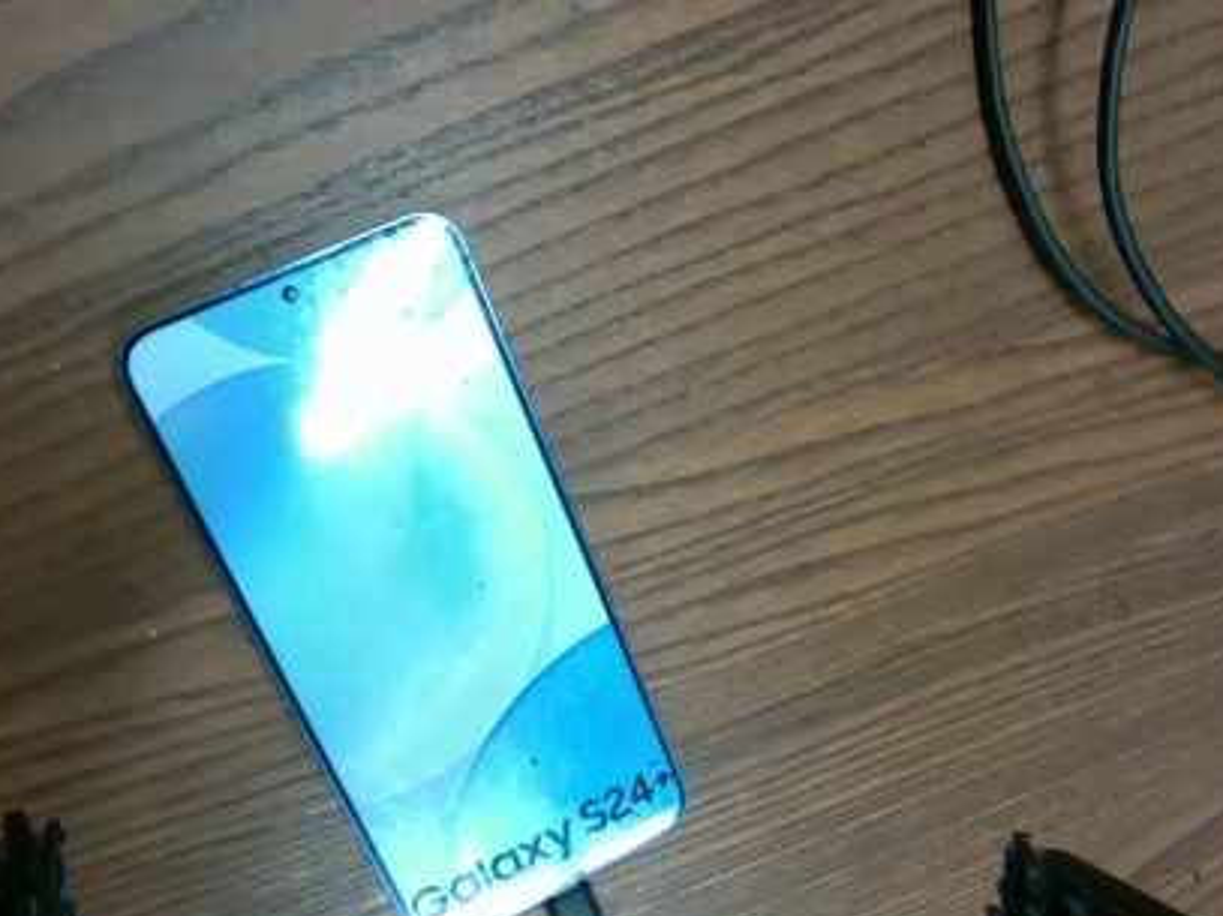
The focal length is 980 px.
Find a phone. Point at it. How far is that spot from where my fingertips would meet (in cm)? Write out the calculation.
Where the fingertips would meet: pixel (534, 887), depth ≈ 9.5 cm
Phone: pixel (332, 400), depth ≈ 20.3 cm
Forward = object depth - fingertip depth = 20.3 - 9.5 = 10.8 cm
Right of the fingertips ≈ -4.3 cm
Down from the fingertips ≈ -6.3 cm
Straight-line distance = sqrt(forward^2 + right^2 + down^2) = sqrt(10.8^2 + (-4.3)^2 + (-6.3)^2) = 13.2 cm
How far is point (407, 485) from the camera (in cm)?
20.9
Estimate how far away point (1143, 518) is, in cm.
28.1
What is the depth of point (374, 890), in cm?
23.3
